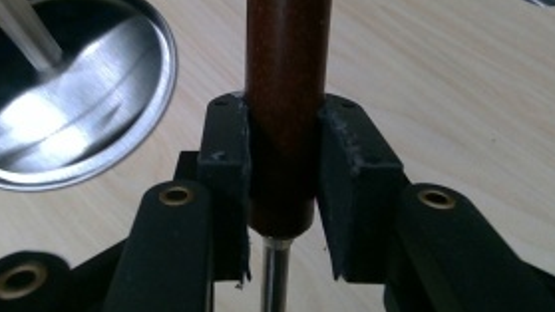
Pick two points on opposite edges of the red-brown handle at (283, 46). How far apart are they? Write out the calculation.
Actual size: about 1.6 cm
Endpoints: (247, 45), (327, 48)
Size in the image = sqrt((327 - 247)^2 + (48 - 45)^2) = 80 px
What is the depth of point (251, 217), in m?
0.100
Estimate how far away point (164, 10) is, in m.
0.285
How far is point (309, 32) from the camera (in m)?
0.085
